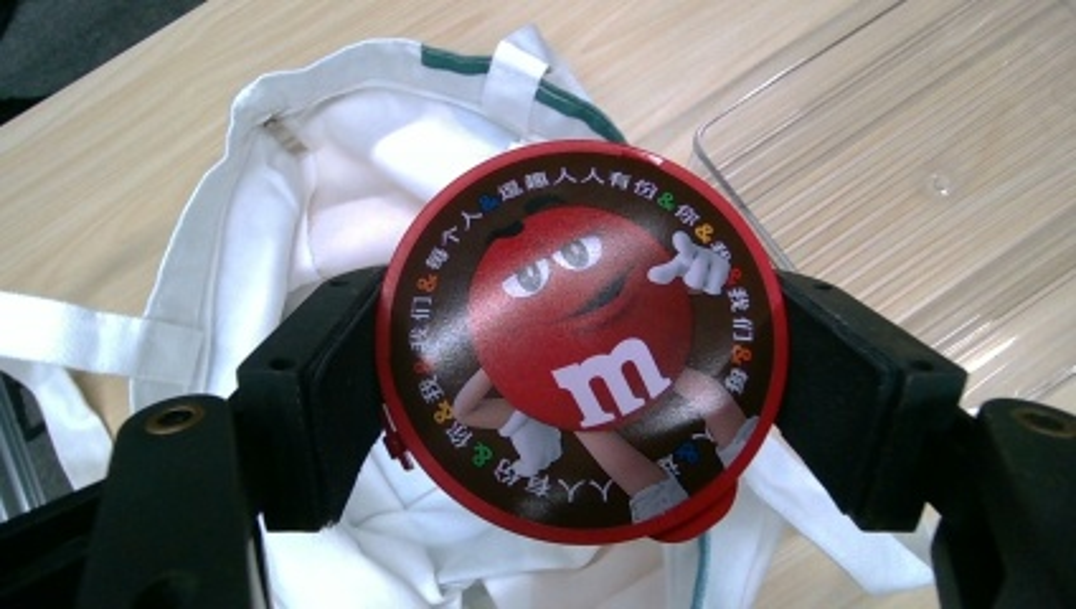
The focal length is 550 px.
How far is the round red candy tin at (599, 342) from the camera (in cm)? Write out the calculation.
Real span ≈ 6.4 cm
Edges: (379, 342), (785, 342)
Span in the image = 785 - 379 = 406 px
Depth = focal length * real span / span in the image = 550 * 6.4 / 406 = 8.7 cm
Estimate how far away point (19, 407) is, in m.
0.986
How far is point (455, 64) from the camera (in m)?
0.241
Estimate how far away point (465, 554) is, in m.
0.251
